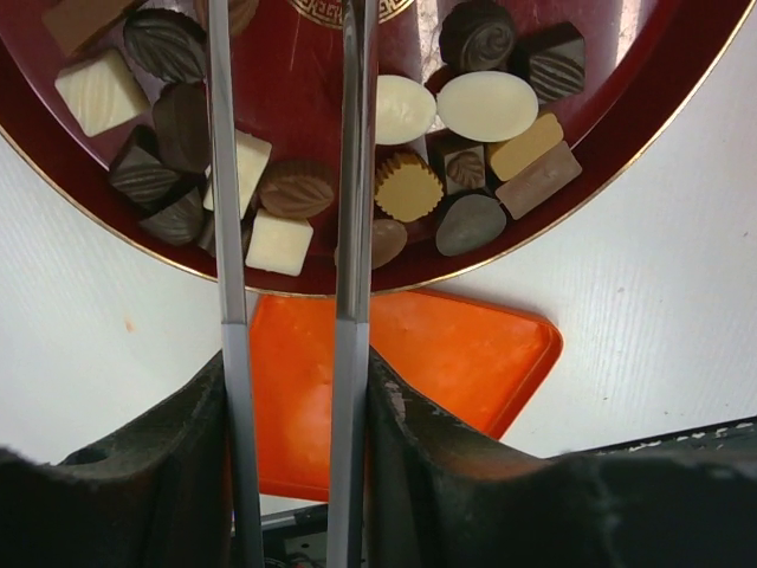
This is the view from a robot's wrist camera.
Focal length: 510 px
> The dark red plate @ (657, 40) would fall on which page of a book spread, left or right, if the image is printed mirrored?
left
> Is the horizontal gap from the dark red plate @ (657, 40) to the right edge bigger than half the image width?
no
